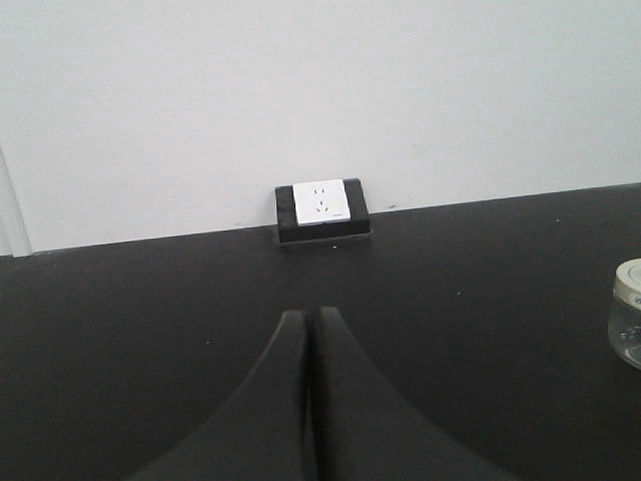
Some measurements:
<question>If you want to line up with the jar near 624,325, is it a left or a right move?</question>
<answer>Right</answer>
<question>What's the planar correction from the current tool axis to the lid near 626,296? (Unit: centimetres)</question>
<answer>26.4 centimetres right / 13.9 centimetres down</answer>
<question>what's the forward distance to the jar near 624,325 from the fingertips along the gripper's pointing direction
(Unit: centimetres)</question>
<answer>About 25.5 centimetres</answer>
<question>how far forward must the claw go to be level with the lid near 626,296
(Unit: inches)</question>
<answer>About 10.0 inches</answer>
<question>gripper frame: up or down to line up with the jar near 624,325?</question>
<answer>Down</answer>
